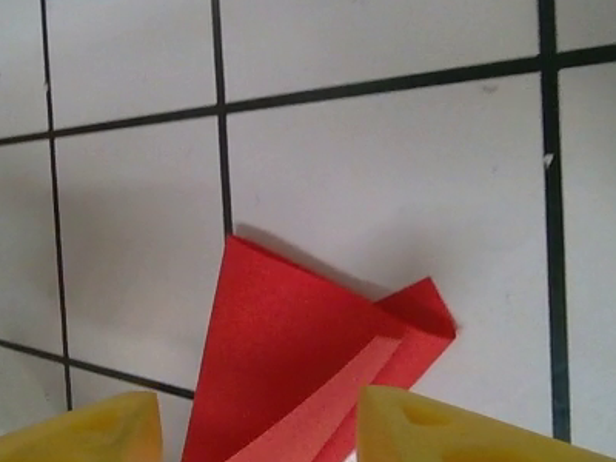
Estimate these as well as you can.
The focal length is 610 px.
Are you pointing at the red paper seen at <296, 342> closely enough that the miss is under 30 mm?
no

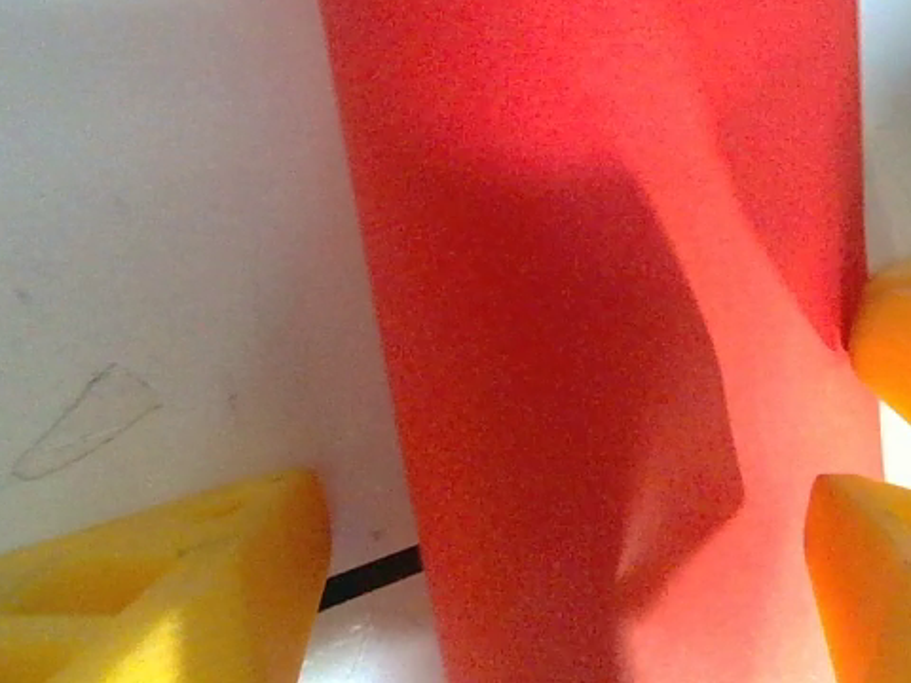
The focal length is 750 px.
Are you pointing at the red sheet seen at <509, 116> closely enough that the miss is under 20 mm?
no

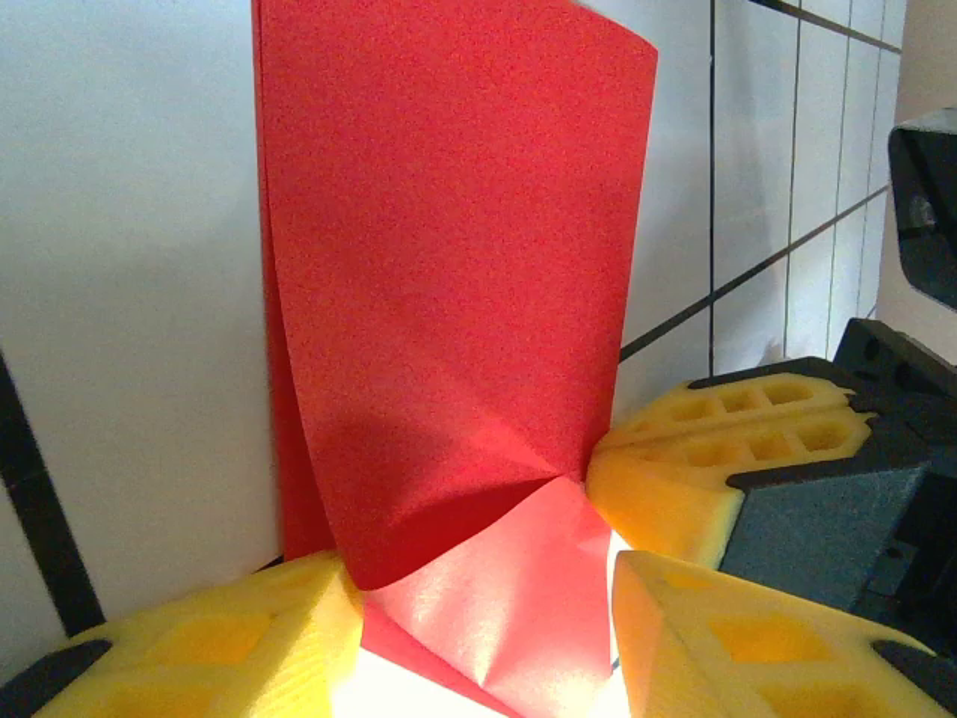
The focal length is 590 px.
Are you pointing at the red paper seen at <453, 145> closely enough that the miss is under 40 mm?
no

